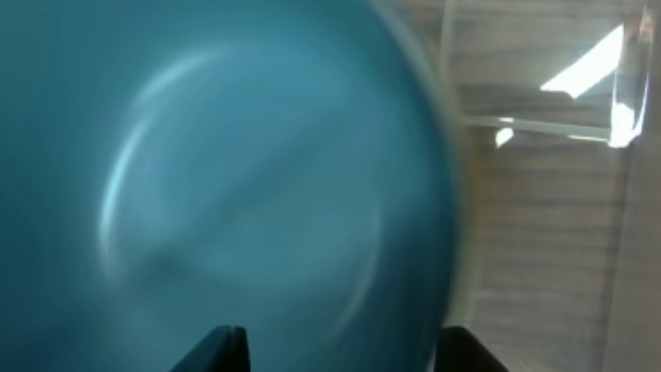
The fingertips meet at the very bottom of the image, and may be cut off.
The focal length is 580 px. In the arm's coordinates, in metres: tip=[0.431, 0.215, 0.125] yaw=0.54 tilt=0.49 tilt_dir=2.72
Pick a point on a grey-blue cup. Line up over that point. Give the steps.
Grey-blue cup: pixel (183, 166)
Going straight down, the gripper lands at: (417, 252)
Gap right in the image ~ -0.091 m
Gap up in the image ~ 0.024 m
Image right, in the arm's axes = (cos(yaw), sin(yaw)) = (cos(0.54), sin(0.54)) = (0.858, 0.514)
Image up, in the arm's axes = (-sin(yaw), cos(yaw)) = (-0.514, 0.858)
Move = gap right * image right + gap up * image up = -0.091 * (0.858, 0.514) + 0.024 * (-0.514, 0.858) = (-0.090, -0.026) m
Target = tip + move = (0.431, 0.215) + (-0.090, -0.026) = (0.341, 0.189) m
Distance to move = sqrt((-0.090)**2 + (-0.026)**2) = 0.094 m
Lined up before moving (within 0.02 m)? 0.094 >= 0.02, so no
